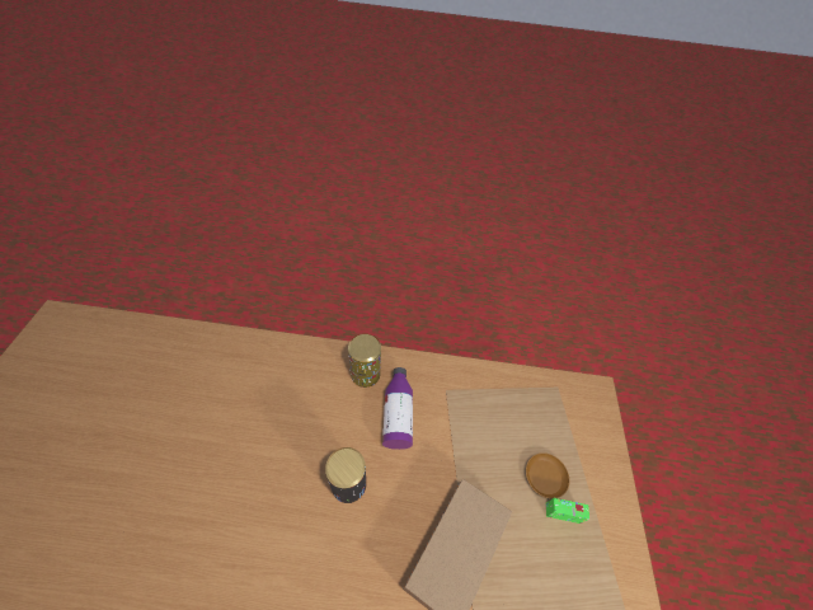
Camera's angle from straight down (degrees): 37 degrees
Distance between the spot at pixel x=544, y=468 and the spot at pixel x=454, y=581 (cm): 29 centimetres
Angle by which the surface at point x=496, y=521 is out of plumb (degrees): 90 degrees
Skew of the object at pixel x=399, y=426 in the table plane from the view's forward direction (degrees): 4 degrees
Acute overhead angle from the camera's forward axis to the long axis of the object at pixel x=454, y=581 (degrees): 28 degrees
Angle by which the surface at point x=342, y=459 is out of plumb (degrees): 90 degrees
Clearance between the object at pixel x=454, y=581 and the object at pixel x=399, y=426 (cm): 11 centimetres
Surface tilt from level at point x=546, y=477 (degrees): 0 degrees
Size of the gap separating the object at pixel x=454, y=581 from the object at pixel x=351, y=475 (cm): 14 centimetres
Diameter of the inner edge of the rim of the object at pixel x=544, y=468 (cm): 8 centimetres
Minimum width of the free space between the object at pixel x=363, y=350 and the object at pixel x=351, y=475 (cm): 17 centimetres
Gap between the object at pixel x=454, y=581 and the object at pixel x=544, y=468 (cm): 8 centimetres
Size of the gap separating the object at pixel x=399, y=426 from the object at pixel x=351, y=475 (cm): 6 centimetres
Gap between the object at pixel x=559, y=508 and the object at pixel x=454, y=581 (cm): 8 centimetres
